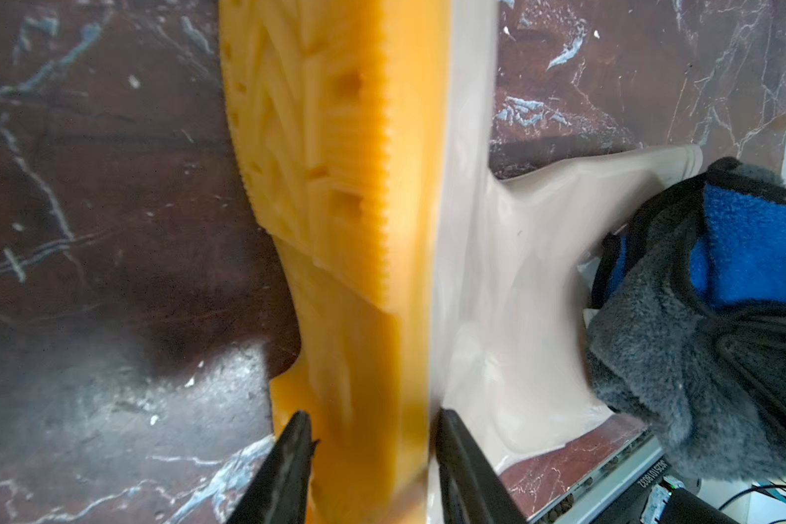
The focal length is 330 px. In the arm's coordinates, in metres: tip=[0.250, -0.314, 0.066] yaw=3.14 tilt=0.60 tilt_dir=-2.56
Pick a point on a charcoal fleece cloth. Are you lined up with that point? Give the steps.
Charcoal fleece cloth: at (726, 241)
Where the gripper would land if lowered vertically: (372, 423)
Error right in the picture: about 0.171 m
Error up in the picture: about 0.038 m
Picture right, in the arm's axes = (cos(yaw), sin(yaw)) = (cos(3.14), sin(3.14)) = (-1.000, 0.002)
Picture up, in the arm's axes = (-sin(yaw), cos(yaw)) = (-0.002, -1.000)
Move = error right * picture right + error up * picture up = 0.171 * (-1.000, 0.002) + 0.038 * (-0.002, -1.000) = (-0.171, -0.038) m
Goal = tip + move = (0.250, -0.314) + (-0.171, -0.038) = (0.079, -0.352) m
Distance to move = sqrt((-0.171)^2 + (-0.038)^2) = 0.175 m
Lined up (within 0.02 m)? 0.175 >= 0.02, so no
